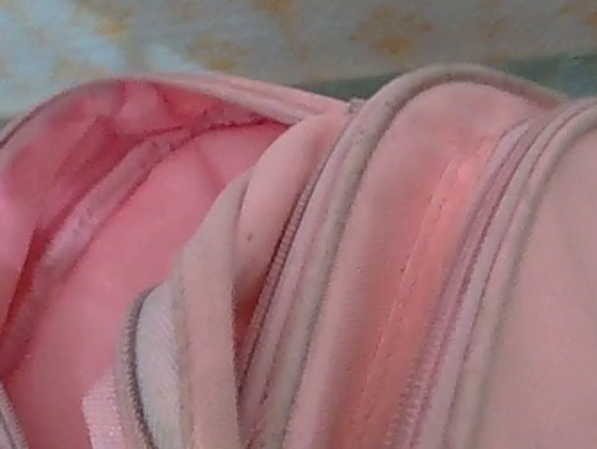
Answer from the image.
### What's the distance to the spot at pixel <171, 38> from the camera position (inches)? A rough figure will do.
22 inches

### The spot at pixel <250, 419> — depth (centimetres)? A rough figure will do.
11 centimetres

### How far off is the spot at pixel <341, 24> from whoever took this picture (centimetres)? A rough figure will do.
52 centimetres

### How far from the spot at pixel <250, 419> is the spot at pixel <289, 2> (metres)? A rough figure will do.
0.44 metres

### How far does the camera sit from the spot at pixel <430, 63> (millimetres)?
548 millimetres

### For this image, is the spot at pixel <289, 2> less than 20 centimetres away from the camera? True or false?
false

